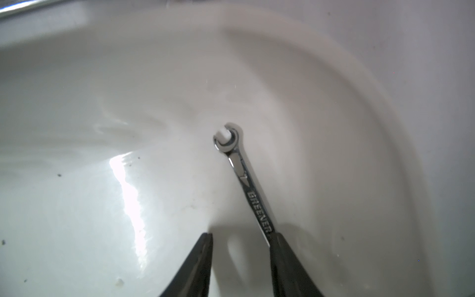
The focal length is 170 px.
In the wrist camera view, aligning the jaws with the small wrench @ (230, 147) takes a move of 0.2in left and 1.8in up.
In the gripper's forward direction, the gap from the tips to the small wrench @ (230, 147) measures 0.9in.
